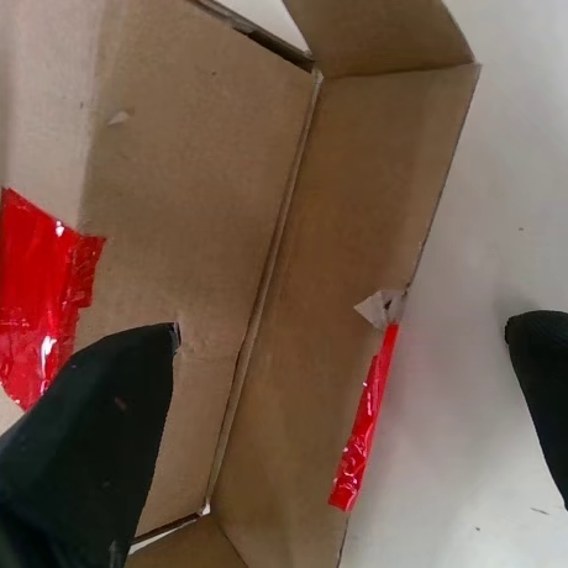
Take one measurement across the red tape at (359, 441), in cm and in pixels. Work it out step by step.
Physical size ≈ 4.6 cm
Edge pixels: (340, 508), (393, 324)
Size in the image = sqrt((393 - 340)^2 + (508 - 324)^2) = 191 px
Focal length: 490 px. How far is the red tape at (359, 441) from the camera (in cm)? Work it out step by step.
Distance = focal length * physical size / size in the image = 490 * 4.6 / 191 = 11.8 cm
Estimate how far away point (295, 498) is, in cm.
12.5
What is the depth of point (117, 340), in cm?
8.0
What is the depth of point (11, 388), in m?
0.116
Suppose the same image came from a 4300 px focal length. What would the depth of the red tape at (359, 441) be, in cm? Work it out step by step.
Distance = focal length * physical size / size in the image = 4300 * 4.6 / 191 = 103.6 cm
